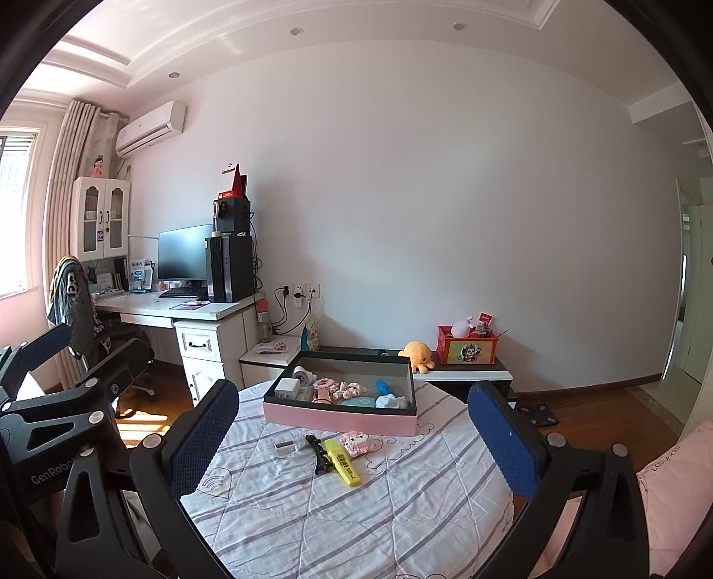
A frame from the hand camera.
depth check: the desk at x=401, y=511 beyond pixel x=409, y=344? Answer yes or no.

No

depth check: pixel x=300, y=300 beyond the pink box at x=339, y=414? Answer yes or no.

Yes

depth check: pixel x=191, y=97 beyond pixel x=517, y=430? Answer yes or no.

Yes

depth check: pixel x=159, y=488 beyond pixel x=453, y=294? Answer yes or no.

No

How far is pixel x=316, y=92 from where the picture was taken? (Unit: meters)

1.42m

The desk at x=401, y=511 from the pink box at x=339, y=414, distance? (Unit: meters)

0.21m

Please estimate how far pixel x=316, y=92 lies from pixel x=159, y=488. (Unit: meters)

2.02m

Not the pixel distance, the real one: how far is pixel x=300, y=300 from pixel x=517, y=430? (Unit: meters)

1.64m

